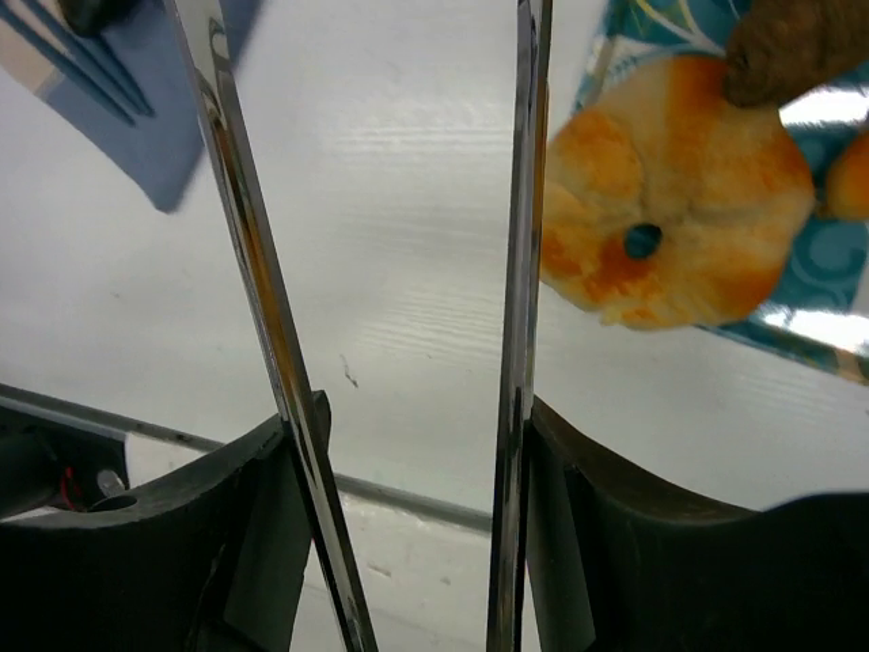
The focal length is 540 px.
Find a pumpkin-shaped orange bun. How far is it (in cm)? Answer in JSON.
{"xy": [680, 190], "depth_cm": 19.7}
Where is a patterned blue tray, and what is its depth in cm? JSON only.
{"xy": [812, 325], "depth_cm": 23.3}
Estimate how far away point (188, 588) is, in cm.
6.4
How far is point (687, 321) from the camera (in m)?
0.23
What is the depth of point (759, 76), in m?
0.17
